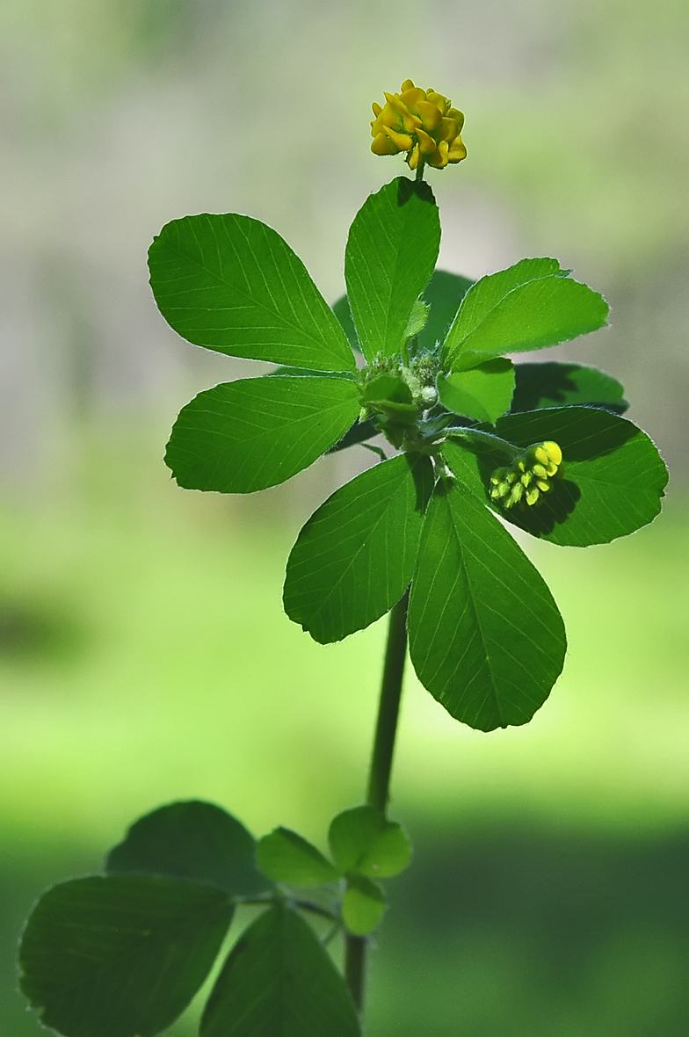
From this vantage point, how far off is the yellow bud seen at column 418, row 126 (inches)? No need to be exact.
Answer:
3
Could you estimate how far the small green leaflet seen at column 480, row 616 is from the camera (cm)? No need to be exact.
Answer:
7
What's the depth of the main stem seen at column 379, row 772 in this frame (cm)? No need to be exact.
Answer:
8
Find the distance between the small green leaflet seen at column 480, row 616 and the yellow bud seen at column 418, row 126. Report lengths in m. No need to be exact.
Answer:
0.02
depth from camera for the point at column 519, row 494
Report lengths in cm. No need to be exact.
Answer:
7
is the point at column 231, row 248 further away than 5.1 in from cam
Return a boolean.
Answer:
False
